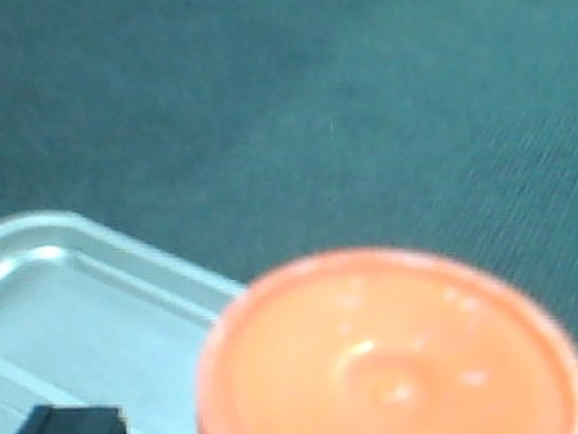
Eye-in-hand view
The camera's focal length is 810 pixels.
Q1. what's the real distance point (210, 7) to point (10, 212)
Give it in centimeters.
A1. The distance separating point (210, 7) and point (10, 212) is roughly 17.1 centimeters.

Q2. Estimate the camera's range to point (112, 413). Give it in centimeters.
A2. Along the camera's viewing axis, point (112, 413) is 9.8 centimeters out.

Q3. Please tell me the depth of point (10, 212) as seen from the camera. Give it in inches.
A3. From the lens, point (10, 212) is about 9.7 inches away.

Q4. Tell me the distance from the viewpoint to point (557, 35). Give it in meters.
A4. Relative to the camera, point (557, 35) sits at a depth of 0.372 meters.

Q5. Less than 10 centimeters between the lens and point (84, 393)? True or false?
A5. False.

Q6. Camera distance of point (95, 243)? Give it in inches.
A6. From the viewpoint of this photo, point (95, 243) is 8.9 inches away.

